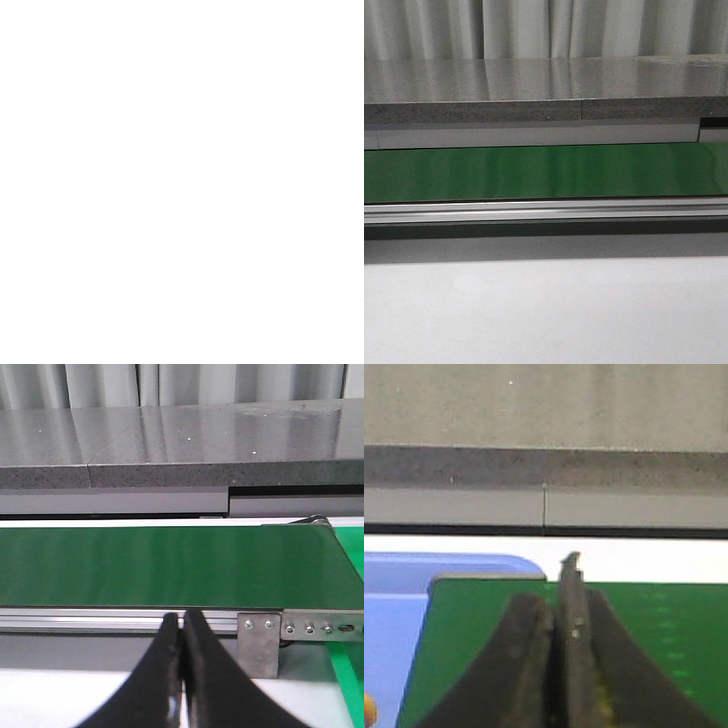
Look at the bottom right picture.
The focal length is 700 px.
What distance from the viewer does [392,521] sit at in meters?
0.654

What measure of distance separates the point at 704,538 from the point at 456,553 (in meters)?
0.242

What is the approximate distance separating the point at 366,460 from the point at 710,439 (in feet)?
1.016

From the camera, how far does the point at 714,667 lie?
0.408m

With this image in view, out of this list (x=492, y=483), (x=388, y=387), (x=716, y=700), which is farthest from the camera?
(x=388, y=387)

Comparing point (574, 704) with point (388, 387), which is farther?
point (388, 387)

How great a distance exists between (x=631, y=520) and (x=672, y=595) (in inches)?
7.51

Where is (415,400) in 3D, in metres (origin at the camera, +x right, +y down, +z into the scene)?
(-0.133, -0.148, 0.701)

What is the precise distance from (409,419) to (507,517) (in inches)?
5.21

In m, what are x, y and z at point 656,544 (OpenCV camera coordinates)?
(0.104, -0.001, 0.655)

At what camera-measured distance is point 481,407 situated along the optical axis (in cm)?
69.0

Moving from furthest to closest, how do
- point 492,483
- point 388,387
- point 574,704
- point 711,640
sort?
1. point 388,387
2. point 492,483
3. point 711,640
4. point 574,704

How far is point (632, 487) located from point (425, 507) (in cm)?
19.1

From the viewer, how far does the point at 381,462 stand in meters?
0.617

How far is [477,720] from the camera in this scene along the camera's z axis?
0.247ft

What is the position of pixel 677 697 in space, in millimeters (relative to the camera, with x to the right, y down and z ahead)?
(15, 17, 80)

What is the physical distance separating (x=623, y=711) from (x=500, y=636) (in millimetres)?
25

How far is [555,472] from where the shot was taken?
2.038ft

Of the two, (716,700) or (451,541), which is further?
(451,541)

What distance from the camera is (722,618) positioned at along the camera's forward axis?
44.7 cm

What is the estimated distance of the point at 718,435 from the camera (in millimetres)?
633

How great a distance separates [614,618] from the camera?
0.335 ft

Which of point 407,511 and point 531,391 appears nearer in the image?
point 407,511
